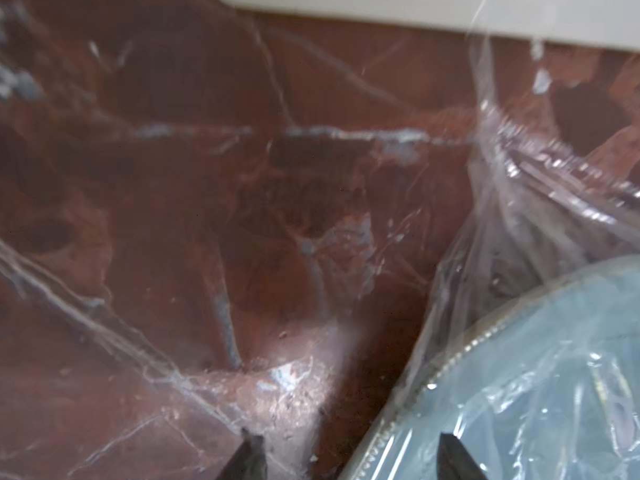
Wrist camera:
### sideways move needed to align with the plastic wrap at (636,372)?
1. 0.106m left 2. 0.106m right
2

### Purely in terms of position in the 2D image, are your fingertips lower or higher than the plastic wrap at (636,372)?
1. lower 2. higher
1

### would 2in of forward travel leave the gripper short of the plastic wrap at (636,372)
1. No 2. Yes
1

